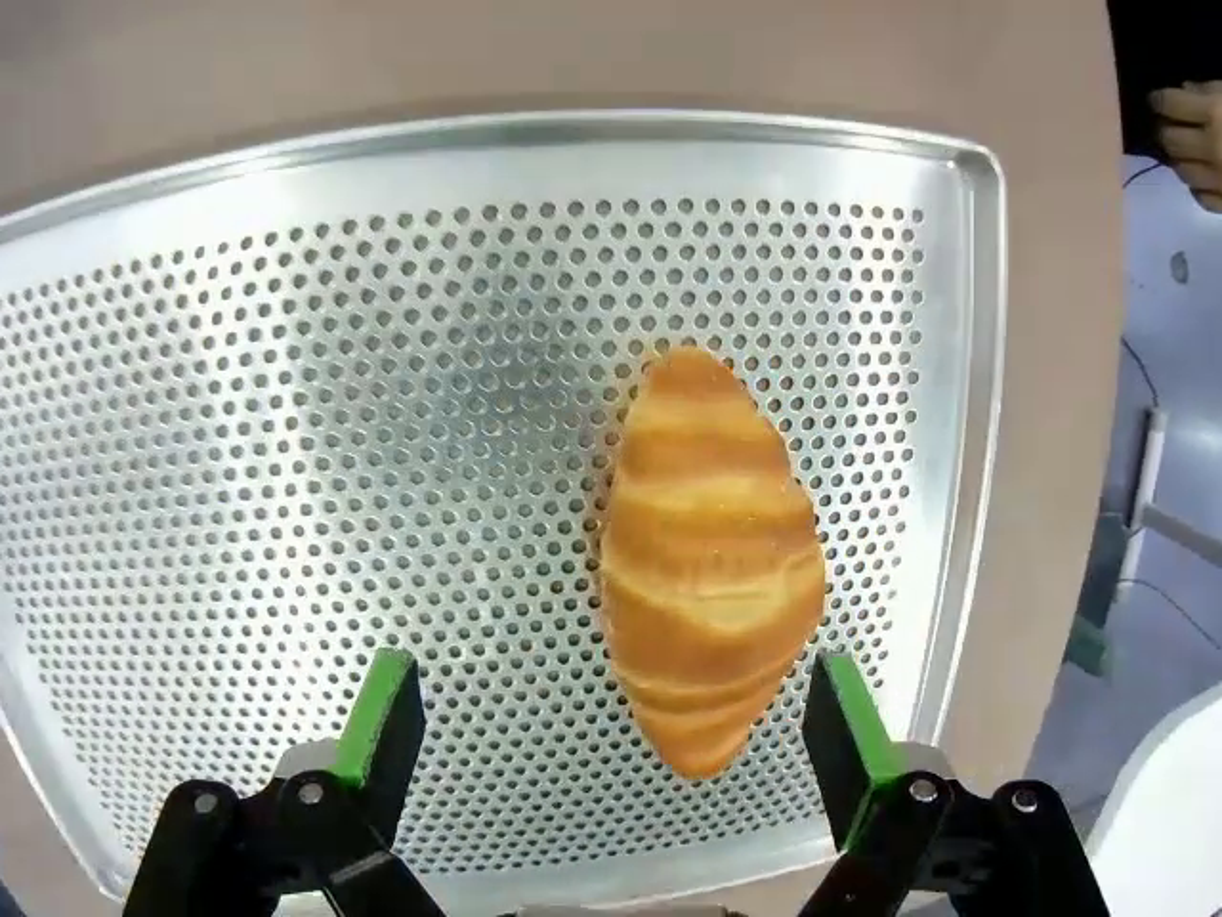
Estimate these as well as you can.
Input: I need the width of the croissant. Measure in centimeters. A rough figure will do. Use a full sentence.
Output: The croissant measures 6 cm across.
